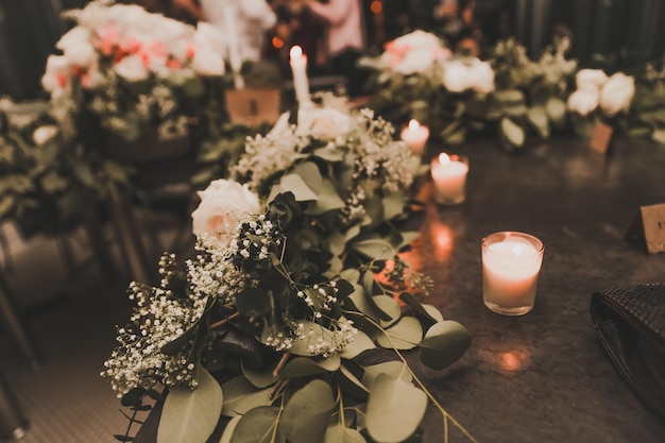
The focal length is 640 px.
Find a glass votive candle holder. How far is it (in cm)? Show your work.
Pixel: (511, 271)
Opposite edges: (507, 314), (513, 232)
Size in pixels = sqrt((513 - 507)**2 + (314 - 232)**2) = 82 px
Real size ~ 6.7 cm
Distance from the camera = focal length * real size / size in pixels = 640 * 6.7 / 82 = 52.3 cm
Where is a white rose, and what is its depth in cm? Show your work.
Pixel: (223, 208)
Opposite edges: (193, 232), (249, 188)
Size in pixels = sqrt((249 - 193)**2 + (232 - 188)**2) = 71 px
Real size ~ 5.7 cm
Distance from the camera = focal length * real size / size in pixels = 640 * 5.7 / 71 = 51.4 cm
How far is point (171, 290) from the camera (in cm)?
48.5
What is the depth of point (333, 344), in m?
0.44
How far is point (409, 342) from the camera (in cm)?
48.0
